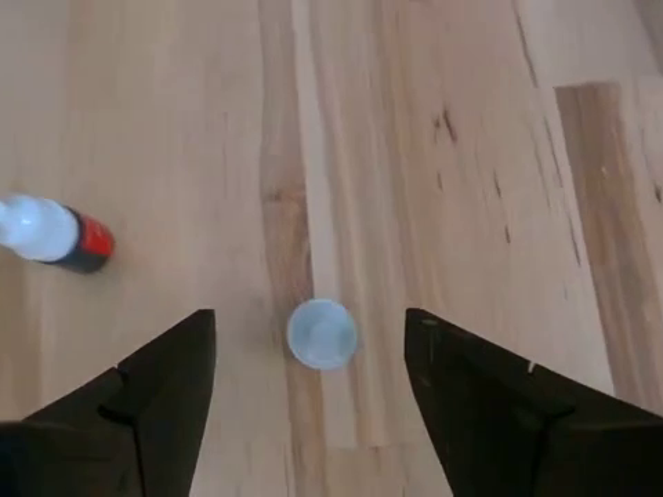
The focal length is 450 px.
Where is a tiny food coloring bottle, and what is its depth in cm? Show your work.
Location: (50, 234)
Edge pixels: (34, 260), (58, 203)
Apparent size = sqrt((58 - 34)^2 + (260 - 203)^2) = 62 px
Physical size ≈ 1.7 cm
Depth = focal length * physical size / apparent size = 450 * 1.7 / 62 = 12.3 cm
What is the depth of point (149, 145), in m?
0.160
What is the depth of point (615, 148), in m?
0.146
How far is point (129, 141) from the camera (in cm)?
16.1
